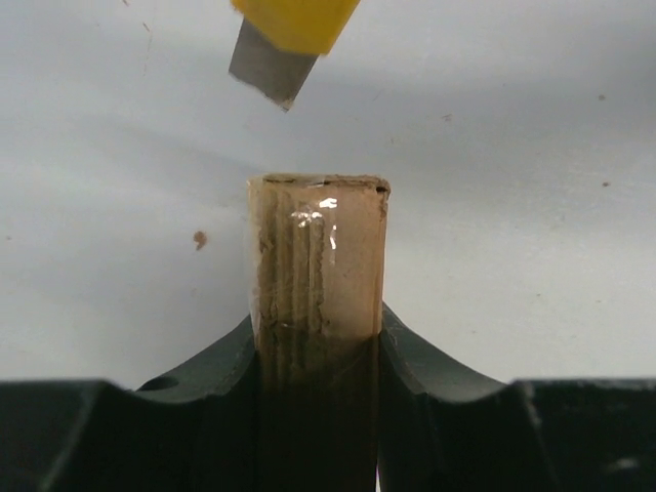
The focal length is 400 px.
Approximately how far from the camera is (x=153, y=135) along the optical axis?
0.24 metres

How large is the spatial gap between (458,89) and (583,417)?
0.23m

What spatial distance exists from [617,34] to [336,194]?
0.22 m

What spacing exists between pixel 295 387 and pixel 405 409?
35 millimetres

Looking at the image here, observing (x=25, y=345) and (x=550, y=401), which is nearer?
(x=550, y=401)

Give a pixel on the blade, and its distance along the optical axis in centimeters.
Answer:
(271, 70), 9.3 centimeters

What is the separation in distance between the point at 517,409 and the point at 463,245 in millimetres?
202

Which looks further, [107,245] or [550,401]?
[107,245]

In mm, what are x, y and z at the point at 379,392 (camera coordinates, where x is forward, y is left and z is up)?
(108, -13, -39)

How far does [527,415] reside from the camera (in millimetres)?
37

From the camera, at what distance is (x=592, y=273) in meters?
0.23

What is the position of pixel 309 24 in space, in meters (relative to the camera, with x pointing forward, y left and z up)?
(0.080, 0.005, 0.045)

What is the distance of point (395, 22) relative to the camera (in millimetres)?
226

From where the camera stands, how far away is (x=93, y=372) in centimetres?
26.0

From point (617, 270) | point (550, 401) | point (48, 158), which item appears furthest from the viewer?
point (48, 158)

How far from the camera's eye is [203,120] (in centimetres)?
24.0

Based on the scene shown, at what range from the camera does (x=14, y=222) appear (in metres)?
0.26

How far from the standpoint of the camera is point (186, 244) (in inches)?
9.74
